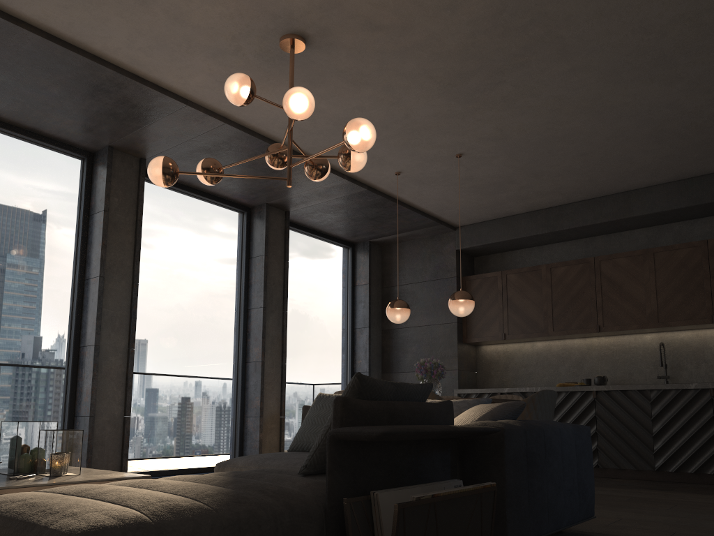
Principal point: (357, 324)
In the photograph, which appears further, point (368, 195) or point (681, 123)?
point (368, 195)

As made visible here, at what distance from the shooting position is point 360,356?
8.32 m

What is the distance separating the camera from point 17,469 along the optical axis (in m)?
3.00

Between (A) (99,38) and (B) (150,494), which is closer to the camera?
(B) (150,494)

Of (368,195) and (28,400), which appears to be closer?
(28,400)

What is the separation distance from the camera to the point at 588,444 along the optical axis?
3.36 meters

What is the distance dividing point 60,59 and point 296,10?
1719mm

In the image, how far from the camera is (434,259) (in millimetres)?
8164

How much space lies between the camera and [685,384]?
6.01 meters

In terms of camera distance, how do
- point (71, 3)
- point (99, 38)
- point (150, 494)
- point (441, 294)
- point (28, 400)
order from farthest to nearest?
1. point (441, 294)
2. point (28, 400)
3. point (99, 38)
4. point (71, 3)
5. point (150, 494)

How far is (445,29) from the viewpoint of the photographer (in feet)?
12.9

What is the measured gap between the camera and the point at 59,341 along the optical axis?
17.5 ft

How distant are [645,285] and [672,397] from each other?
1249 mm

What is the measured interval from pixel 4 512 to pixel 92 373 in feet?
12.1

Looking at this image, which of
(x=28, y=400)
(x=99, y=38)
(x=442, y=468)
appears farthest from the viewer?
(x=28, y=400)

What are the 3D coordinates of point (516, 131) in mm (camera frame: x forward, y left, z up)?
(5320, -1377, 1665)

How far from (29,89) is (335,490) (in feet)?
13.6

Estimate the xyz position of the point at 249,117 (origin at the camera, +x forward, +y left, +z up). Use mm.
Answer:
(5101, 887, 1712)

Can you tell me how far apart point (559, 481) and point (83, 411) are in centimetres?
401

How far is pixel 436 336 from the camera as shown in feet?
26.2

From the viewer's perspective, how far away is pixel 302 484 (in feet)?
7.38

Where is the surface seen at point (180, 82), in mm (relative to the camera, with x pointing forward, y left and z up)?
(4574, 1313, 1795)

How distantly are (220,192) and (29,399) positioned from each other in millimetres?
2867
